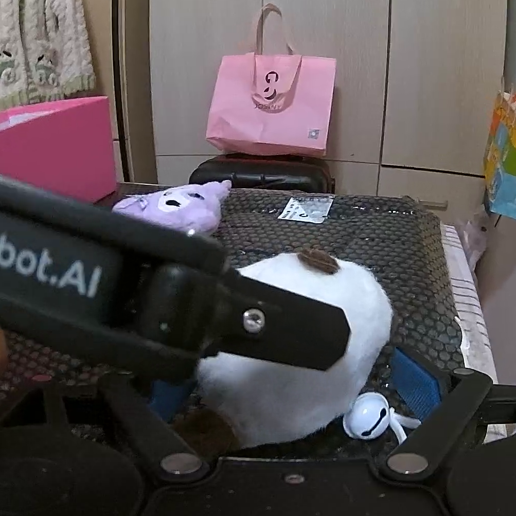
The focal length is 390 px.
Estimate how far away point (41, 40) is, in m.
0.849
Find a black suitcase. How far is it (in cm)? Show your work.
Location: (258, 176)
Opposite edges: (197, 167), (331, 176)
Size in the image = sqrt((331 - 197)**2 + (176 - 167)**2) = 134 px
True size ~ 34.6 cm
Depth = focal length * true size / size in the image = 390 * 34.6 / 134 = 100.7 cm
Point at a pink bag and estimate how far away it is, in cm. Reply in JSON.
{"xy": [270, 115], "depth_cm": 91.3}
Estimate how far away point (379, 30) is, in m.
0.882
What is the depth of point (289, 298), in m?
0.099
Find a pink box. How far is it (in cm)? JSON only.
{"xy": [41, 142], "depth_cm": 27.8}
